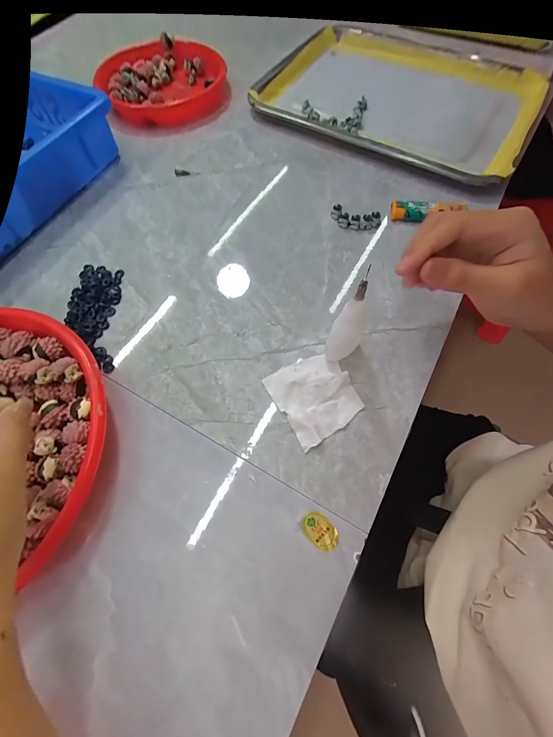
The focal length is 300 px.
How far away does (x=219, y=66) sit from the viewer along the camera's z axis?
0.420 metres

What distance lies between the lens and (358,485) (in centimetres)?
22.5

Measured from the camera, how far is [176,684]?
0.601ft

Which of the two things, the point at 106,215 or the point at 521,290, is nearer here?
the point at 521,290

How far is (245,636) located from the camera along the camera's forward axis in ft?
0.628

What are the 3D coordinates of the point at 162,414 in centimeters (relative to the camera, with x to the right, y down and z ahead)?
(-9.4, 3.8, 25.0)

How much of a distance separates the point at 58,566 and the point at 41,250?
0.300m

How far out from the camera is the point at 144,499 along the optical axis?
22.3 cm

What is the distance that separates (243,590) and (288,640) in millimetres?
39

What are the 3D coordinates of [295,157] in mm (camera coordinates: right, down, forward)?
(23, -259, 374)

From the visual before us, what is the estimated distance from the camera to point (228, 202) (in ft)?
1.145

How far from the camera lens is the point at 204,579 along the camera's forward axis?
204 millimetres

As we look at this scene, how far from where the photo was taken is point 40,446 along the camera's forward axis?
0.221 meters

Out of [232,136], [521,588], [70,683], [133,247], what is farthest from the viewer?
[232,136]

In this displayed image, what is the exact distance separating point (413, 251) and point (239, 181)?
0.829 feet

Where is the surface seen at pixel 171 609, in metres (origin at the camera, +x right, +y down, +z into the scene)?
(-0.068, 0.156, 0.198)

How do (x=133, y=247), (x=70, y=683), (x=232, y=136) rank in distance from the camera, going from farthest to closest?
(x=232, y=136), (x=133, y=247), (x=70, y=683)

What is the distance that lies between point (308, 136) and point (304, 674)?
519 millimetres

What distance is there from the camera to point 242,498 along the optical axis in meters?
0.222

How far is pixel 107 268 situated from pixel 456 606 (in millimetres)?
439

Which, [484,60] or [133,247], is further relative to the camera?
[484,60]

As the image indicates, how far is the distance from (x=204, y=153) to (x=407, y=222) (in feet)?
0.852

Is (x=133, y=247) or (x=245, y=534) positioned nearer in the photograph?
(x=245, y=534)
